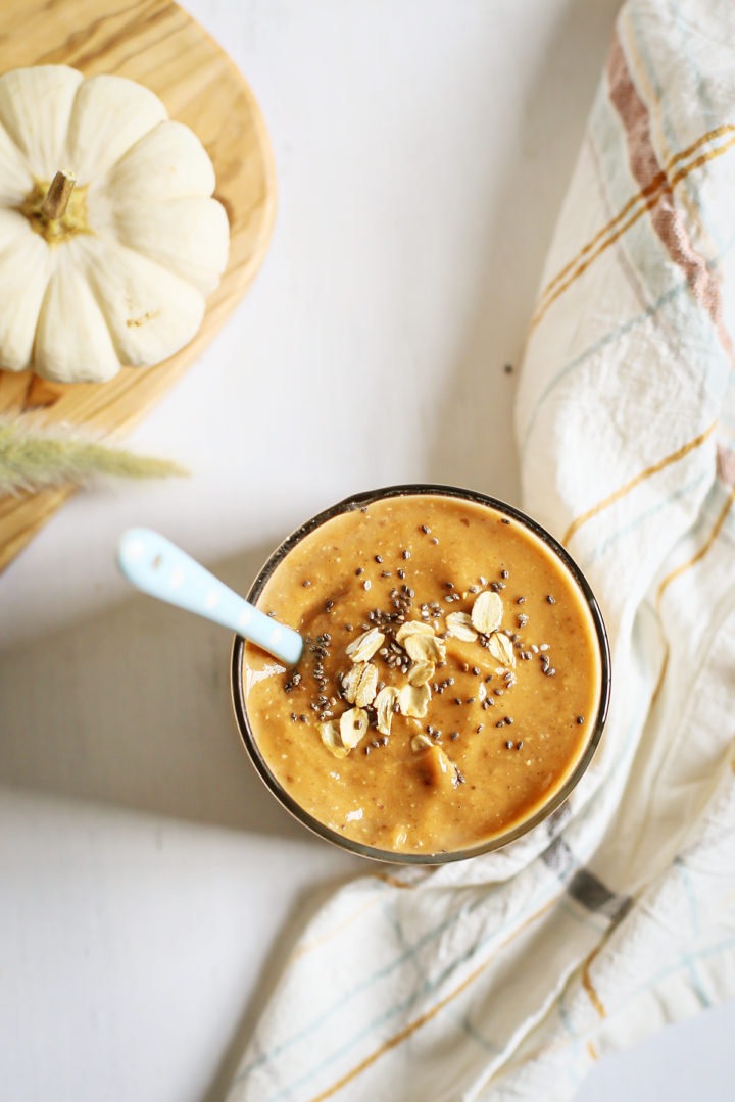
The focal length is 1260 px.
The glass of smoothie is roughly 8.8 cm across.
A gripper closing on the glass cup needs an opening of about 9.0 cm.
